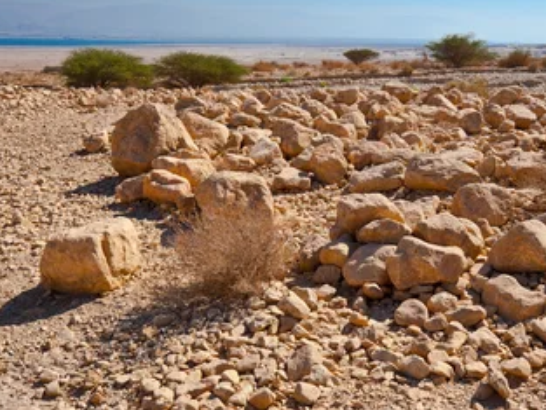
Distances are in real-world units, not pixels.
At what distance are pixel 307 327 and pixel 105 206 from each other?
305cm

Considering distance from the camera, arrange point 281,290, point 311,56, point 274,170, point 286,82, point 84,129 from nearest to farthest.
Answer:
point 281,290, point 274,170, point 84,129, point 286,82, point 311,56

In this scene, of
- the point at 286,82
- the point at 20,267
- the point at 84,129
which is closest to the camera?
the point at 20,267

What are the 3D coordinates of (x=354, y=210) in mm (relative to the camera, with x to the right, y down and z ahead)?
(595, 36, 4932)

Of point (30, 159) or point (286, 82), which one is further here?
point (286, 82)

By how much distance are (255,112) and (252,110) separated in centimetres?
10

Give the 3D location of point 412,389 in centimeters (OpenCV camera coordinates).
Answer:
(69, 91, 341)

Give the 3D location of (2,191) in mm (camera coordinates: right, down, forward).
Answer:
(-2630, -146, 6945)

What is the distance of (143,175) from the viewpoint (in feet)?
21.6

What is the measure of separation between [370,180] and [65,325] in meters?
3.14

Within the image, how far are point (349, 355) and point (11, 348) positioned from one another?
1.99 meters

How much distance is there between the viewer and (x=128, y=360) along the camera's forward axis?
3.94 metres

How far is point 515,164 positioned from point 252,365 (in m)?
3.98

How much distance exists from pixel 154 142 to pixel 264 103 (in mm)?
4604

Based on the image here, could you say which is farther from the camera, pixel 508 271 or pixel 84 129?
pixel 84 129

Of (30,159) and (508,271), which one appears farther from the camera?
(30,159)

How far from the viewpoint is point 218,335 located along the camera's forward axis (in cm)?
399

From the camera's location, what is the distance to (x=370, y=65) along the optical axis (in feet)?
121

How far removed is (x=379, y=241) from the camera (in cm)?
479

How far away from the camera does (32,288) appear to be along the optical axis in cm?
493

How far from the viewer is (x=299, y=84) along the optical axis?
69.1 ft

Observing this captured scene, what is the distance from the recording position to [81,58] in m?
18.0

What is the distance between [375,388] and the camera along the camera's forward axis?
3469 mm
